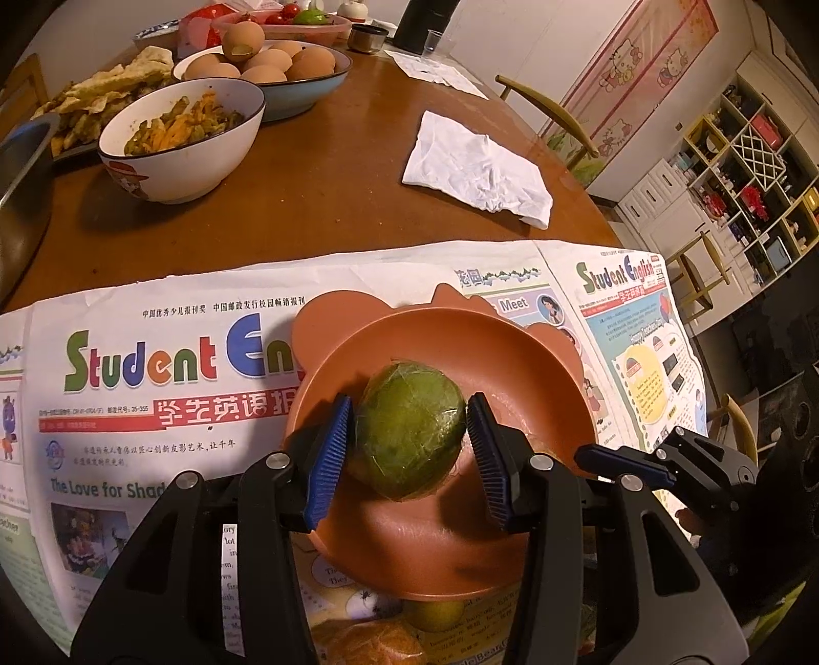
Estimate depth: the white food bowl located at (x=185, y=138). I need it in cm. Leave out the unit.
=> 14.4
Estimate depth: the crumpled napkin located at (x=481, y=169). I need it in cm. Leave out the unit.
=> 28.1
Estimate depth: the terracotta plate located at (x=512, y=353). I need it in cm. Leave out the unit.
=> 16.5
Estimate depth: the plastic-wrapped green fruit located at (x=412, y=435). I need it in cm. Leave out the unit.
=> 10.2
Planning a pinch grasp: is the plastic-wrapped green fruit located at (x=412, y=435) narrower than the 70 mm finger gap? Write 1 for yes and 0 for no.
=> 1
